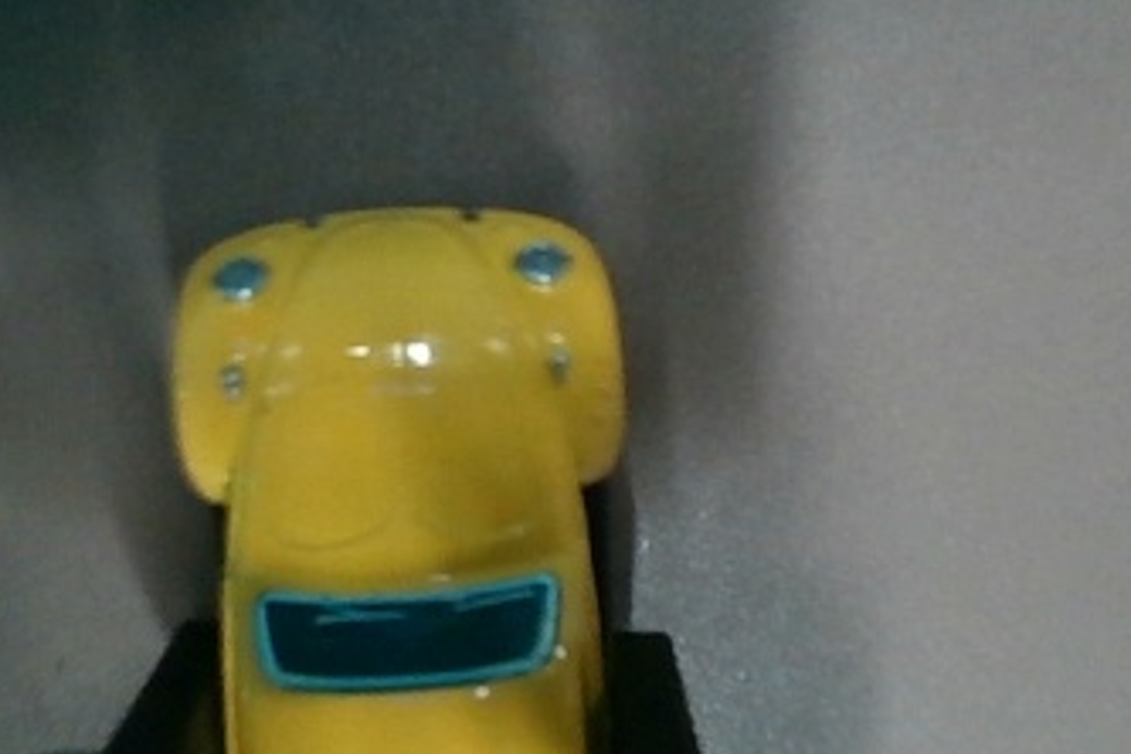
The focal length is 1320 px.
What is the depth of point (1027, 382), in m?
0.16
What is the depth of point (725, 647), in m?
0.17
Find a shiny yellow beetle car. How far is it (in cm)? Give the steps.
Location: (395, 375)
Endpoints: (222, 630), (599, 630)
Span in pixels = 599 − 222 = 377 px
Physical span ≈ 3.9 cm
Distance from the camera = focal length × physical span ÷ span in pixels = 1320 × 3.9 ÷ 377 = 13.7 cm
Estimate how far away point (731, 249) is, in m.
0.16
